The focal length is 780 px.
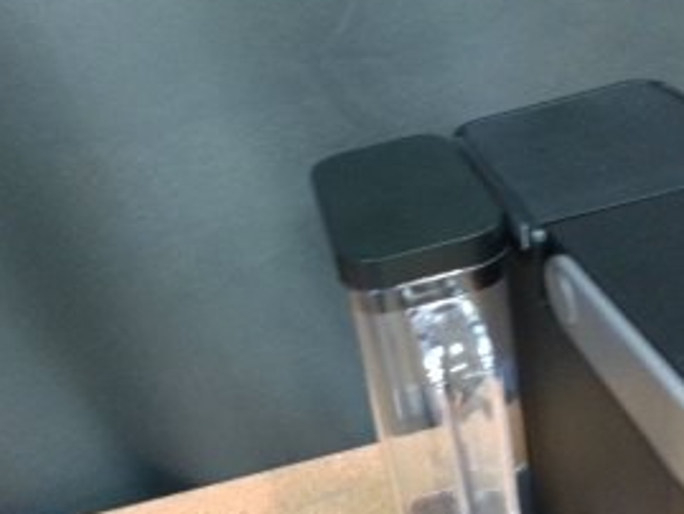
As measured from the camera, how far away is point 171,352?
0.60 meters

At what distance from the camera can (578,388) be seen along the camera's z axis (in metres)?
0.31

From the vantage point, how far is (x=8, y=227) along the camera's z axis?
0.53 metres

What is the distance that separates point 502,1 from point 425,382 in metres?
0.27

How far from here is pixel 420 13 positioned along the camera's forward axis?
491 mm

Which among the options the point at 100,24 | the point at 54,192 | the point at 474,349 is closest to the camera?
the point at 474,349

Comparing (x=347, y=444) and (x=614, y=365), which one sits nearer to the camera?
(x=614, y=365)

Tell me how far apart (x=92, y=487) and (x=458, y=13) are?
0.47 m

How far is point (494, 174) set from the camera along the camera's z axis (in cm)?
37.0

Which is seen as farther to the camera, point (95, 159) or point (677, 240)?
point (95, 159)

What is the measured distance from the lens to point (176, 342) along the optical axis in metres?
0.59

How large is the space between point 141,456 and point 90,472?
0.145ft

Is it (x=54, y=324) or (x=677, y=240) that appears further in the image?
(x=54, y=324)

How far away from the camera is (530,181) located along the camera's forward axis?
35.3 centimetres

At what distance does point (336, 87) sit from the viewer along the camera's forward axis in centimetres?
51.0

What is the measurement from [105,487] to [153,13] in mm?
396

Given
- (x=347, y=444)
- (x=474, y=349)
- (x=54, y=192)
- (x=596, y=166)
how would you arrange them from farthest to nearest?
(x=347, y=444) → (x=54, y=192) → (x=596, y=166) → (x=474, y=349)

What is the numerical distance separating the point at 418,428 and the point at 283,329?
0.804 feet

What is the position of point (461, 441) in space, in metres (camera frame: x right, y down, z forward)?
(0.051, 0.079, 0.330)

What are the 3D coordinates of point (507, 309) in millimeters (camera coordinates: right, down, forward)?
(76, 24, 356)

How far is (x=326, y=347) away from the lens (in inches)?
24.11

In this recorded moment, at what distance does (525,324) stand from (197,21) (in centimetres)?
27.3

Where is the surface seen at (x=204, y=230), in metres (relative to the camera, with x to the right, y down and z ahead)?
(-0.097, -0.019, 0.549)
